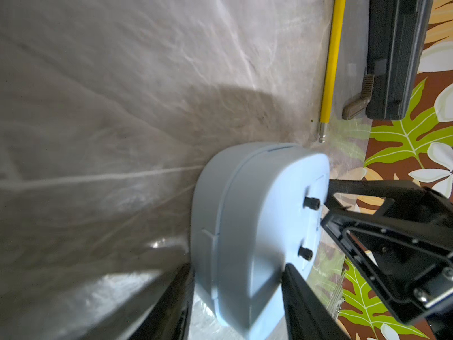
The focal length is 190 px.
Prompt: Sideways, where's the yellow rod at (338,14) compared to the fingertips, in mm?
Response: right 93 mm

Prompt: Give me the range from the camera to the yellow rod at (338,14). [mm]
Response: about 177 mm

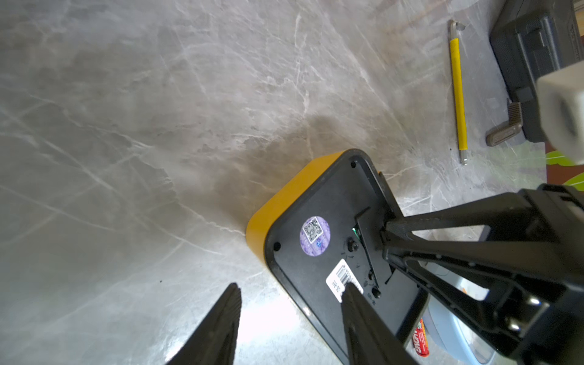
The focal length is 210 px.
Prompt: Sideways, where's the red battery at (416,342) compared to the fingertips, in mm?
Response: right 137 mm

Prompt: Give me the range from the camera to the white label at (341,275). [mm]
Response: about 138 mm

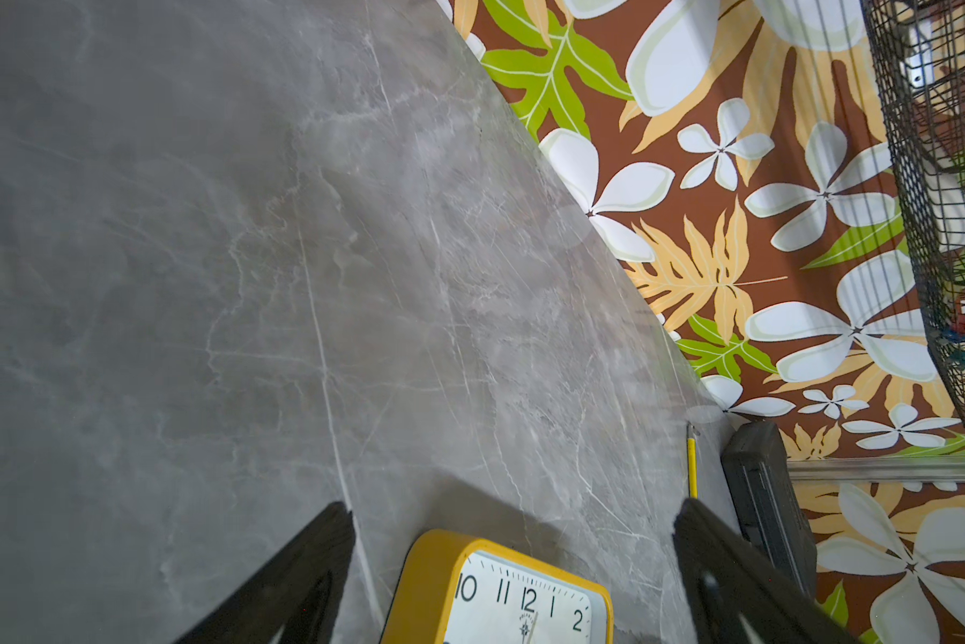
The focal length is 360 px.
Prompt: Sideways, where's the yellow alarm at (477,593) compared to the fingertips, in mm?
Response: left 19 mm

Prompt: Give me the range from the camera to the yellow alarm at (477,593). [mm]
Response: about 191 mm

